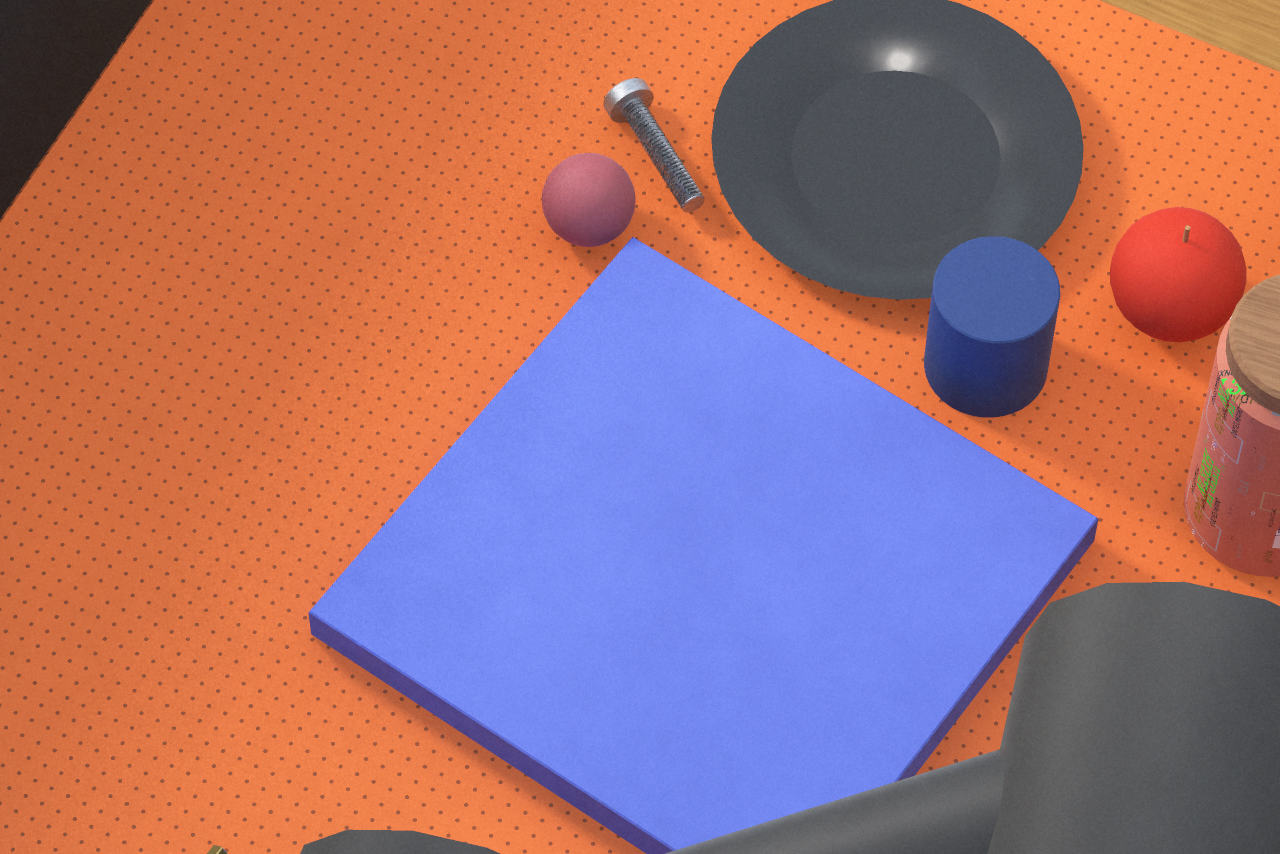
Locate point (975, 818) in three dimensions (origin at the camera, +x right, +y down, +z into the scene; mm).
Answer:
(99, 115, 1282)

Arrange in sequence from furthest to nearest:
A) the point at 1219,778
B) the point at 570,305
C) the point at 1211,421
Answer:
1. the point at 570,305
2. the point at 1211,421
3. the point at 1219,778

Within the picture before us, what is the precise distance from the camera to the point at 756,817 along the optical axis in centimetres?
182.5

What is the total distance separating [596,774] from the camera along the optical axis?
6.019ft

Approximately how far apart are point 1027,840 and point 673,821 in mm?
577

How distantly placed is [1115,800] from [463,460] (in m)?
0.707

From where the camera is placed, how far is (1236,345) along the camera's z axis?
1.797 meters

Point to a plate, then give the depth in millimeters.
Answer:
(893, 141), 2023 millimeters

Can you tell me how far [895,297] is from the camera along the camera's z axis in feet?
6.450

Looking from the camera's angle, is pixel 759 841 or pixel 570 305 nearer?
pixel 759 841

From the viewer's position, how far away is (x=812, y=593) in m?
1.880

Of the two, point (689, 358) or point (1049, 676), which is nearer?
point (1049, 676)

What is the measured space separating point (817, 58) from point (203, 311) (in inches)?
12.30

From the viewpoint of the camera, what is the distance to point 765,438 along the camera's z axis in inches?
75.58

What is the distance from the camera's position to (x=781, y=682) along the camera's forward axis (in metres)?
1.857

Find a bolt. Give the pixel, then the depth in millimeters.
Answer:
(652,138), 2009 millimeters

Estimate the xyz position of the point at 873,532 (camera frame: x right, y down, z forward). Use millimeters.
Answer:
(102, 46, 1896)

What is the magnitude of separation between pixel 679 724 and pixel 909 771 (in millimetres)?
99

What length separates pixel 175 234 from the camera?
78.69 inches
